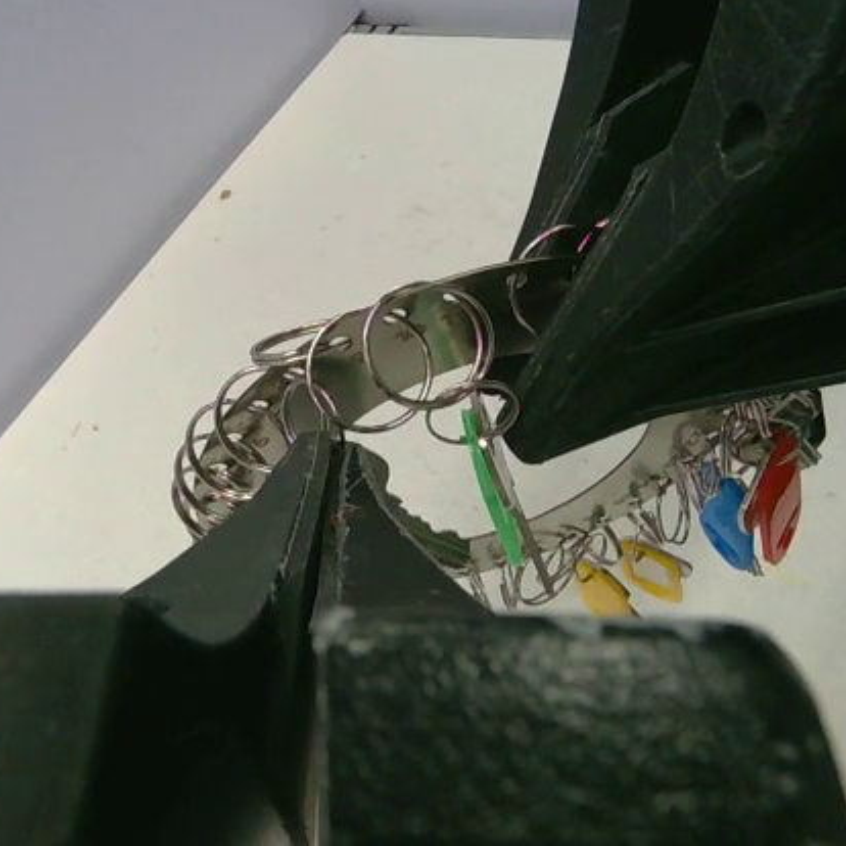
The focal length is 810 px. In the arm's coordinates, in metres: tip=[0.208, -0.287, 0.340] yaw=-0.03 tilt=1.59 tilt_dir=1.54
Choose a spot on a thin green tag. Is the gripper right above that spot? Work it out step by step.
Thin green tag: pixel (509, 530)
Spot straight below the gripper: (590, 814)
Error right in the picture ≈ 0.023 m, after correcting for the viewing angle (in raw pixels, the point is left of the landing spot)
Error up in the picture ≈ 0.008 m
Picture right, in the arm's axes = (cos(yaw), sin(yaw)) = (cos(-0.03), sin(-0.03)) = (1.000, -0.030)
Picture up, in the arm's axes = (-sin(yaw), cos(yaw)) = (0.030, 1.000)
Move = error right × picture right + error up × picture up = 0.023 × (1.000, -0.030) + 0.008 × (0.030, 1.000) = (0.023, 0.007) m
New position = tip + move = (0.208, -0.287) + (0.023, 0.007) = (0.231, -0.280) m
Distance to move = √(0.023² + 0.007²) = 0.024 m
Lined up (within 0.02 m)? 0.024 ≥ 0.02, so no
